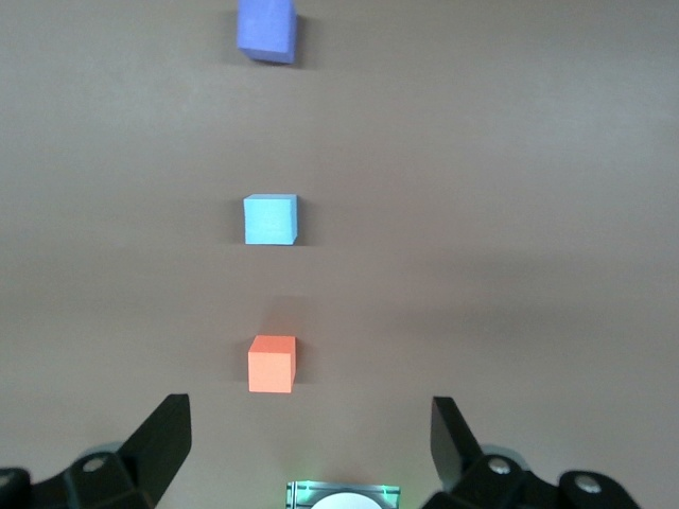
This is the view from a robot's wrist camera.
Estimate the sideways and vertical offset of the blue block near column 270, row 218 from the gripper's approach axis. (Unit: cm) 7.8 centimetres to the left; 6.5 centimetres up
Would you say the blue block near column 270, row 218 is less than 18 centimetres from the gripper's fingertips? nope
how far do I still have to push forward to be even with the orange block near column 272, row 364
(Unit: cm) 40.4 centimetres
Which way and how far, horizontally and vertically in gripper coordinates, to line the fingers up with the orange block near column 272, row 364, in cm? 8.5 centimetres to the left; 14.1 centimetres down
